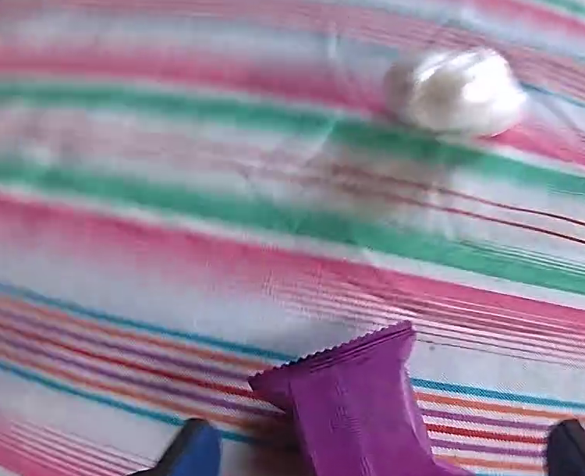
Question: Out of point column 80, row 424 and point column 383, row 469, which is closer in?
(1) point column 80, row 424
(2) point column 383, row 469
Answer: 2

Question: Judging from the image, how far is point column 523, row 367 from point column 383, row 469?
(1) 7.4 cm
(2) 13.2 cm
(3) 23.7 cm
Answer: 1

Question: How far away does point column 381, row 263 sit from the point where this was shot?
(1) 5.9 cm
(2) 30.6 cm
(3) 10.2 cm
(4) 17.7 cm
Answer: 4

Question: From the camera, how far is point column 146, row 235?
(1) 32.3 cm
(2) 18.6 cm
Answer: 2

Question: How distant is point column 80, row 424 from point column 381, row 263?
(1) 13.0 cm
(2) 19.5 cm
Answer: 1

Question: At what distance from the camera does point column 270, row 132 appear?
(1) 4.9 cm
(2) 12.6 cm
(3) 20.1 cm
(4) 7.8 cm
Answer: 3

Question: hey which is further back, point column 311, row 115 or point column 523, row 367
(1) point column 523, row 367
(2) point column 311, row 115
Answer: 2

